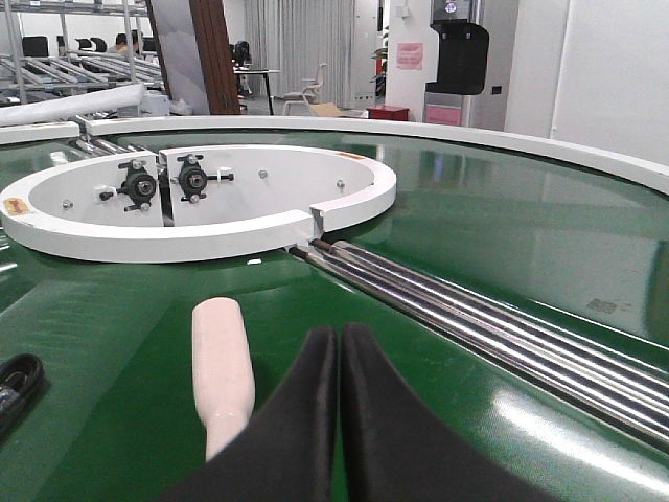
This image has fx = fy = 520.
1. my fingertips and the broom at (223, 366): how far apart?
The gap is 9.1 inches.
